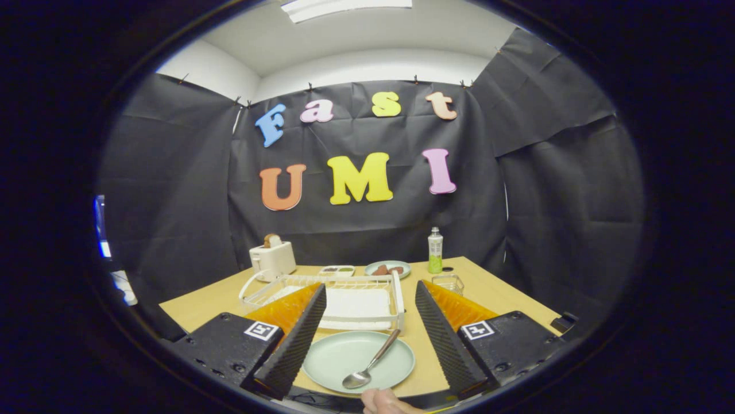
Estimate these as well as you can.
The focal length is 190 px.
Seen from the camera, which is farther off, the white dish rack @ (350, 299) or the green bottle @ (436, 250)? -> The green bottle
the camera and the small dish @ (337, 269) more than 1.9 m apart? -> No
